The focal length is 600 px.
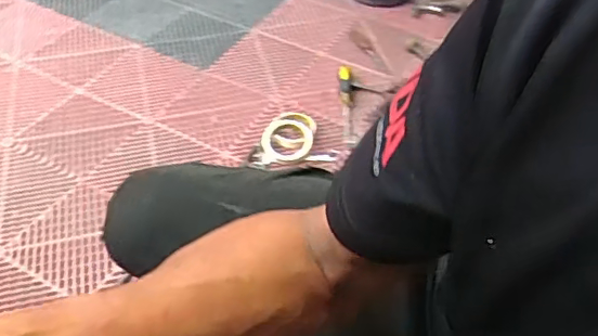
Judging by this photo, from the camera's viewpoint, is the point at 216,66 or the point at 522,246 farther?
the point at 216,66

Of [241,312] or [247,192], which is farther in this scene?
[247,192]

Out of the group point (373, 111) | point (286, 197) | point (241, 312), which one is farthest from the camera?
point (373, 111)

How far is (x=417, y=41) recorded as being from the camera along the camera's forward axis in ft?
4.830

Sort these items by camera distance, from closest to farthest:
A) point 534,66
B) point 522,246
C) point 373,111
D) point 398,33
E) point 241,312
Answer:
point 534,66 → point 522,246 → point 241,312 → point 373,111 → point 398,33

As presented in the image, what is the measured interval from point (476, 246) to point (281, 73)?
44.65 inches

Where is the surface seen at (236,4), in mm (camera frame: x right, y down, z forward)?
(-168, -438, 1624)

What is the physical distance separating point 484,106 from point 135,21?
1410 mm

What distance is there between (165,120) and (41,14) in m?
0.585

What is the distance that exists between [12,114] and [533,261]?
1.260 metres

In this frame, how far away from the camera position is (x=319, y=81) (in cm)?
138.7

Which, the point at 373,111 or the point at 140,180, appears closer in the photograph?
the point at 140,180

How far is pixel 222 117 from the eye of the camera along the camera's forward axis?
50.75 inches

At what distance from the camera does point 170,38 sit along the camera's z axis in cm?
149.9

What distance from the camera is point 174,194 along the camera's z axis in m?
0.555

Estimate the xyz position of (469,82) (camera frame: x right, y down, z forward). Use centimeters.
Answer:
(7.8, -3.9, 27.5)

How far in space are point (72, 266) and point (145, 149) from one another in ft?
0.973

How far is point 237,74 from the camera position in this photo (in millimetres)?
1387

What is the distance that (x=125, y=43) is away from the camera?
1.492m

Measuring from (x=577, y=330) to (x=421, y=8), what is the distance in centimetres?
144.9

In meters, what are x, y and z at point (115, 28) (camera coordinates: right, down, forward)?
(-0.464, -0.351, 1.525)

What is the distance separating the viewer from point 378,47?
146.6 cm

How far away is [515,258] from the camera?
0.954 ft
